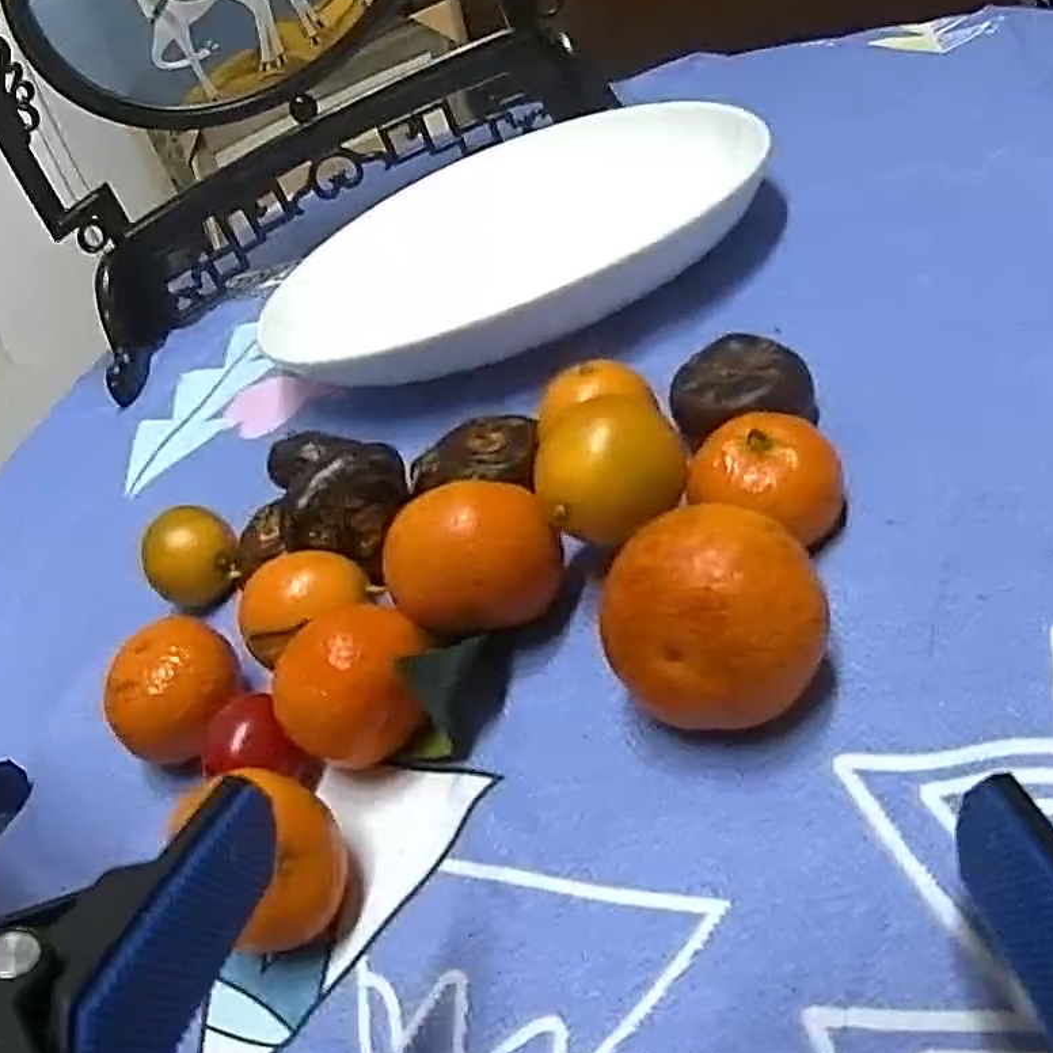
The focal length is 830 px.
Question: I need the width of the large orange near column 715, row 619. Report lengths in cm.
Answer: 4.4 cm

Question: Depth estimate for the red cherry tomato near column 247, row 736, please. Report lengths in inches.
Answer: 7.4 in

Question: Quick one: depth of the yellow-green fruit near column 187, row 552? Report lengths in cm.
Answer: 25.9 cm

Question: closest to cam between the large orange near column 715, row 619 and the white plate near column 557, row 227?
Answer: the large orange

